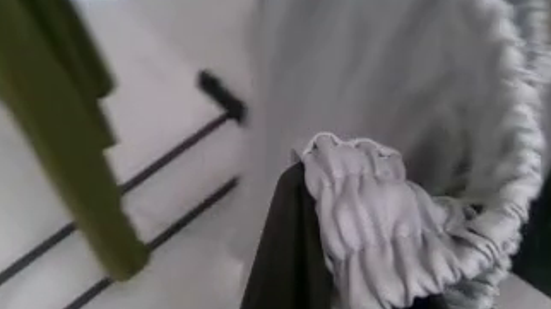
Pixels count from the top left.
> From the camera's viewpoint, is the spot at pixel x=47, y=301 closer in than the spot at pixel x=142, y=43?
yes
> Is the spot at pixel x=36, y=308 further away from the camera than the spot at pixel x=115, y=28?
no
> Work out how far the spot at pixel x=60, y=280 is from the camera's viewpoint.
The camera is separated from the spot at pixel x=60, y=280 by 108 centimetres.
